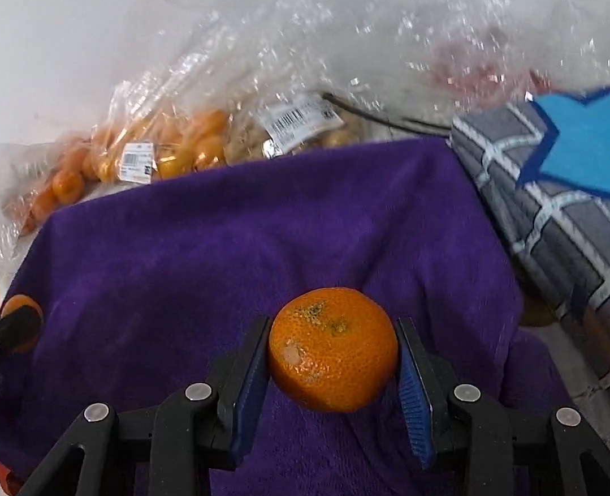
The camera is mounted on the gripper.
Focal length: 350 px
Prompt: Guess how far the point at (98,2) is from the lens. (Unit: cm) Answer in JSON.
Response: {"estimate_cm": 26.0}

Prompt: What's the spatial distance between the point at (98,2) and the point at (322,145)? (Unit: cm) Answer in JSON.
Response: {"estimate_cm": 31.2}

Prompt: Let me know the depth of the point at (240,401). (Unit: cm) Answer in JSON.
Response: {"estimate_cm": 7.5}

